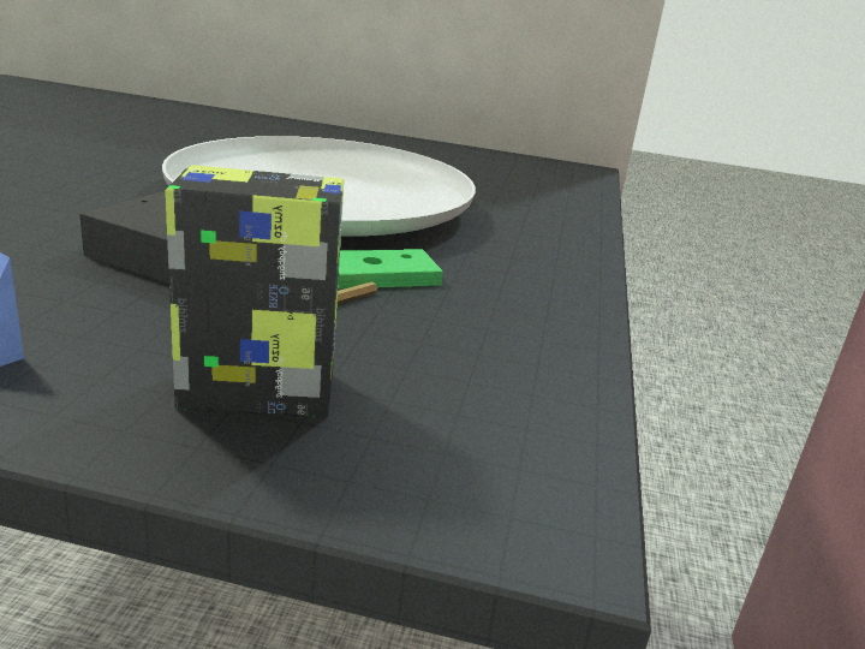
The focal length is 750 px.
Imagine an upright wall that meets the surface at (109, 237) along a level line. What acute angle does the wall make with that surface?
0°.
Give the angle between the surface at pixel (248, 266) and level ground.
90°.
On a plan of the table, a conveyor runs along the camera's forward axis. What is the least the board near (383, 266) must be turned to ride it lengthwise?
67°.
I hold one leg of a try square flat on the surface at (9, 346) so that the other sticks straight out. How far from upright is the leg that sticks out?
90°.
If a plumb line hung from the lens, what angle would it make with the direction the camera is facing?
65°.
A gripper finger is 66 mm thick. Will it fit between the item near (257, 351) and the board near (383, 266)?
Yes.
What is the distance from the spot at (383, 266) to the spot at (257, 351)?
186 mm.
